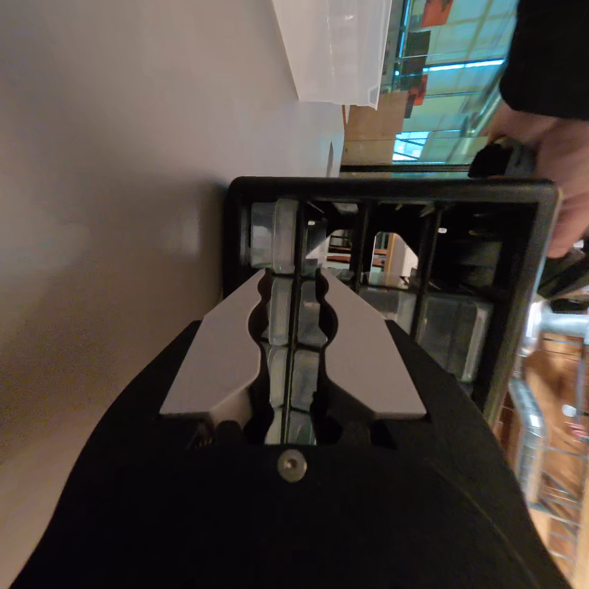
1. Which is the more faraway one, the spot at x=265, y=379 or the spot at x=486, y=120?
spot at x=486, y=120
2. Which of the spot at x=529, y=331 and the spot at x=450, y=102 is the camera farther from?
spot at x=450, y=102
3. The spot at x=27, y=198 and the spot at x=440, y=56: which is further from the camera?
spot at x=440, y=56
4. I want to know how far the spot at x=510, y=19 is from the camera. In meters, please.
3.93
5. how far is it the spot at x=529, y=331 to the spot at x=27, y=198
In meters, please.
3.61
